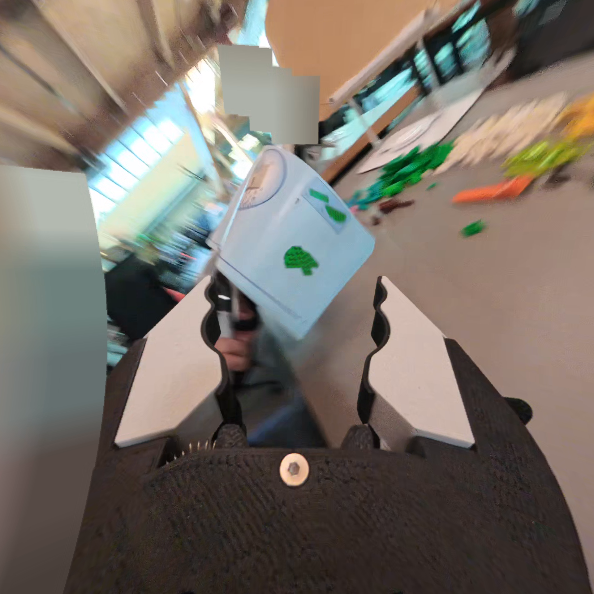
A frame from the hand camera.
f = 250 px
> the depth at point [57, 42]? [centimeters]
313.3 centimeters
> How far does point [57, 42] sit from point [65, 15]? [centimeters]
33.2 centimeters
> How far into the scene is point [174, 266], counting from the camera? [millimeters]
4588 millimeters
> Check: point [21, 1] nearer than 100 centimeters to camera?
no
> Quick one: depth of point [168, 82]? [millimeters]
4969 millimeters
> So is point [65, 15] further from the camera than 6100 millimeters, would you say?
no
